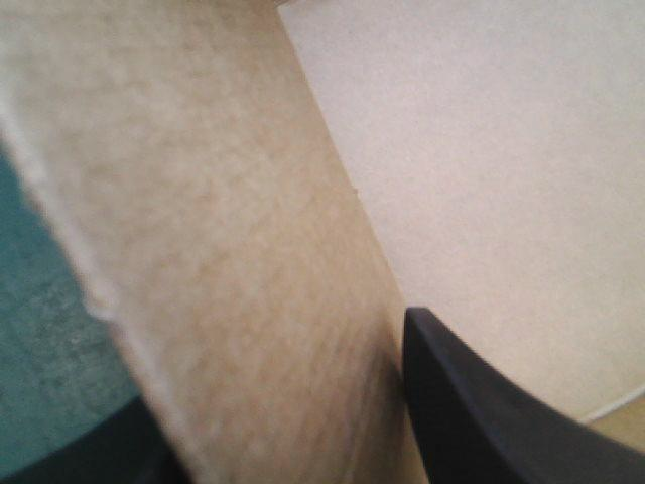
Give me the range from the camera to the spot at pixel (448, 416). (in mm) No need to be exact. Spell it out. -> Eighty millimetres
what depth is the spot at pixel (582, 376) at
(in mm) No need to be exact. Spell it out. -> One hundred eighty-five millimetres
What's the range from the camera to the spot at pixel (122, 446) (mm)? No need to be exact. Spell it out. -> Sixty-eight millimetres
